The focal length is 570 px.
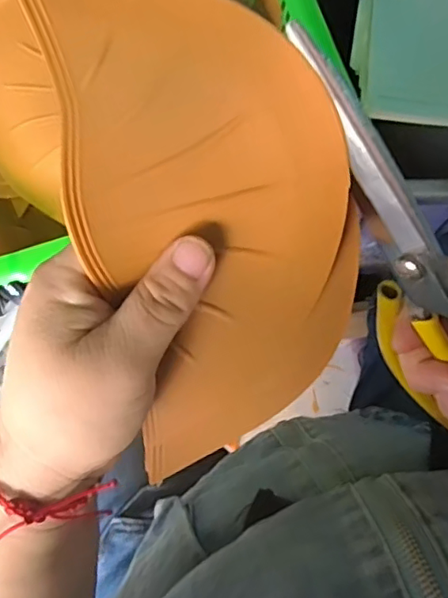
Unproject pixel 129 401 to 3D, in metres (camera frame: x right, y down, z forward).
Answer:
(-0.034, 0.036, 0.202)

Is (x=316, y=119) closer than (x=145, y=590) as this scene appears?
Yes

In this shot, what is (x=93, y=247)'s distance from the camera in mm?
203

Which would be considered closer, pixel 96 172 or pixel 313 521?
pixel 96 172

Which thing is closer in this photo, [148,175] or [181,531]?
[148,175]

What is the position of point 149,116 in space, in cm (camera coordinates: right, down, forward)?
(-2.6, -6.3, 19.7)

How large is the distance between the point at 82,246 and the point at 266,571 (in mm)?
149

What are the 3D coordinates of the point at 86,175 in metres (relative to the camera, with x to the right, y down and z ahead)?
(-0.048, -0.043, 0.197)

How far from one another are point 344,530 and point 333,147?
15.6 cm

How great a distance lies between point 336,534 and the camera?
23.9 centimetres

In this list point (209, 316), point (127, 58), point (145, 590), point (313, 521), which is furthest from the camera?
point (145, 590)

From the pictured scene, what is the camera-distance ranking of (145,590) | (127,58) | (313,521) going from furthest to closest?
(145,590)
(313,521)
(127,58)

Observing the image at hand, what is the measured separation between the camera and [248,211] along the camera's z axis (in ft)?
0.707

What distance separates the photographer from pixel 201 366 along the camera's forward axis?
0.766ft

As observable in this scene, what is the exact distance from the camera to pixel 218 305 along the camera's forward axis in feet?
0.744

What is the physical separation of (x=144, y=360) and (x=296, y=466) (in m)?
0.177

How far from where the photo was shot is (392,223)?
0.217 meters

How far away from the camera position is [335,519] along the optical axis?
249mm

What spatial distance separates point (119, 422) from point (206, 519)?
0.158 m

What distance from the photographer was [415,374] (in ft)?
0.873

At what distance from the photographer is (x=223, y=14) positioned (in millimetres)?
187

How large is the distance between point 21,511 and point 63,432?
0.033 m
